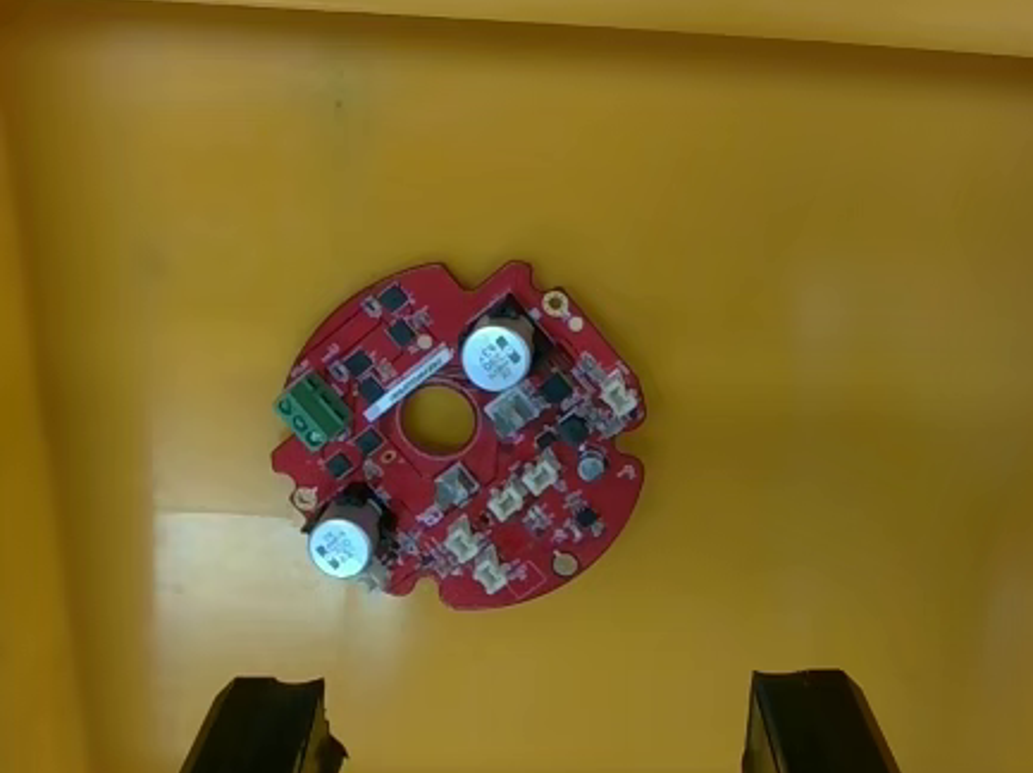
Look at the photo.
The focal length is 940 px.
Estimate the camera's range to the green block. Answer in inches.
9
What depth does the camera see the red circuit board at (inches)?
9
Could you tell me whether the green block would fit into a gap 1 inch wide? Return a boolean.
True
